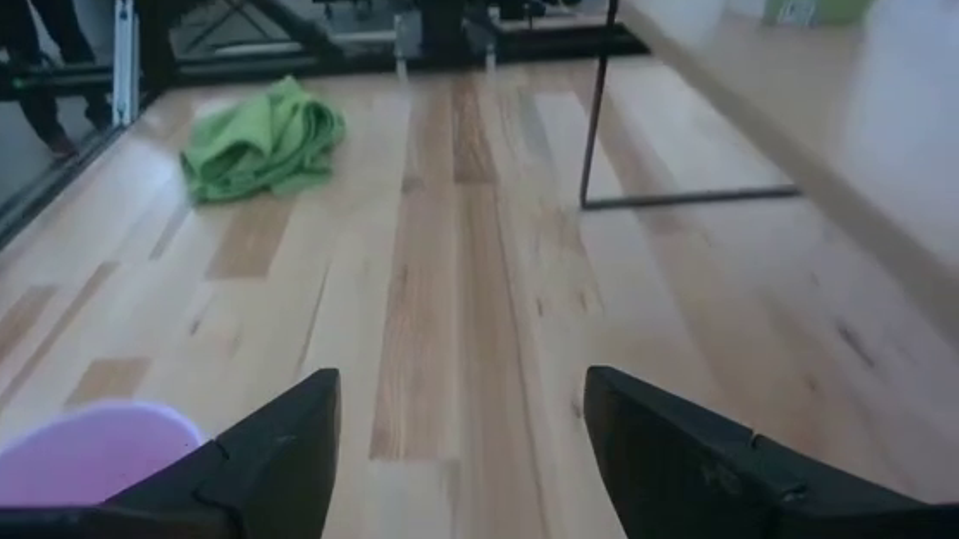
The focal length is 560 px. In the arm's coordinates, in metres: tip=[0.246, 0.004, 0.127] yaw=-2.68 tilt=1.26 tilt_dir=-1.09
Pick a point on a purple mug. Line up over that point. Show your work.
Purple mug: at (64, 452)
Going straight down, the gripper lands: below the picture
Offset right in the picture ~ -0.132 m
Offset up in the picture ~ 0.039 m
Picture right, in the arm's axes = (cos(yaw), sin(yaw)) = (cos(-2.68), sin(-2.68)) = (-0.895, -0.445)
Picture up, in the arm's axes = (-sin(yaw), cos(yaw)) = (0.445, -0.895)
Move = offset right * picture right + offset up * picture up = -0.132 * (-0.895, -0.445) + 0.039 * (0.445, -0.895) = (0.135, 0.024) m
Goal = tip + move = (0.246, 0.004) + (0.135, 0.024) = (0.381, 0.028) m
Distance to move = sqrt(0.135**2 + 0.024**2) = 0.137 m
Already lined up (within 0.02 m)? 0.137 >= 0.02, so no
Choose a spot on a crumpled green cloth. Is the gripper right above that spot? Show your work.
Crumpled green cloth: at (262, 136)
Going straight down, the gripper lands: below the picture
Offset right in the picture ~ -0.142 m
Offset up in the picture ~ 0.380 m
Picture right, in the arm's axes = (cos(yaw), sin(yaw)) = (cos(-2.68), sin(-2.68)) = (-0.895, -0.445)
Picture up, in the arm's axes = (-sin(yaw), cos(yaw)) = (0.445, -0.895)
Move = offset right * picture right + offset up * picture up = -0.142 * (-0.895, -0.445) + 0.380 * (0.445, -0.895) = (0.296, -0.277) m
Goal = tip + move = (0.246, 0.004) + (0.296, -0.277) = (0.542, -0.273) m
Distance to move = sqrt(0.296**2 + (-0.277)**2) = 0.405 m
Lined up (within 0.02 m)? 0.405 >= 0.02, so no
